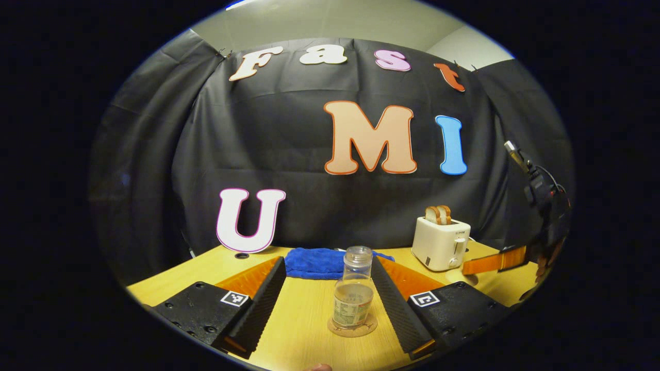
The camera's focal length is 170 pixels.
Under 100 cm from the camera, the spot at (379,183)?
yes
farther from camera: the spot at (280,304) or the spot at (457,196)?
spot at (457,196)
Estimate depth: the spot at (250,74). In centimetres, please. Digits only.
56.8
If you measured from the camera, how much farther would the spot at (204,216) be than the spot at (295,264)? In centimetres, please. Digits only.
17.6
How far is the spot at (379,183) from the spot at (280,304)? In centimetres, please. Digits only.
51.1
